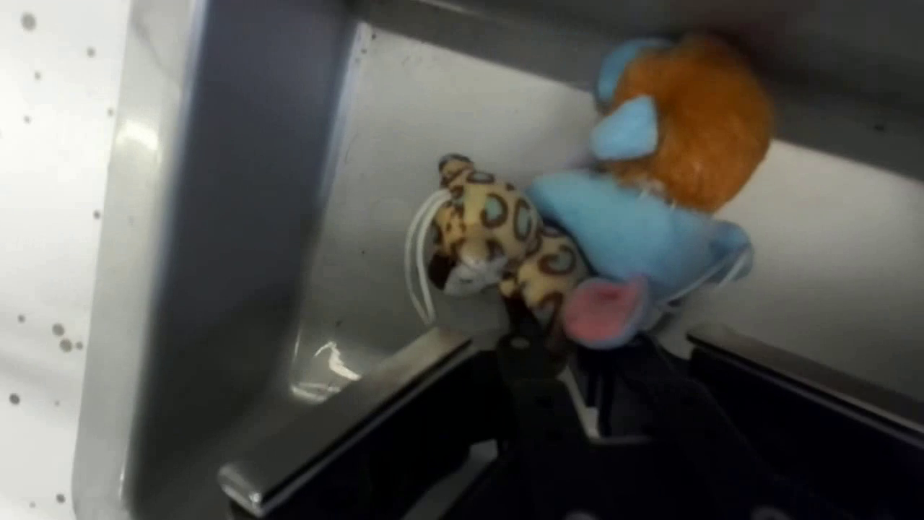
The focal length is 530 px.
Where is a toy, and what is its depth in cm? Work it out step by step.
Pixel: (681, 134)
Edges: (598, 81), (766, 148)
Span in pixels = sqrt((766 - 598)^2 + (148 - 81)^2) = 181 px
True span ≈ 4.7 cm
Depth = focal length * true span / span in pixels = 530 * 4.7 / 181 = 13.8 cm
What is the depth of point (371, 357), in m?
0.191
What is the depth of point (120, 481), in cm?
13.0
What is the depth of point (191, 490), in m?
0.148
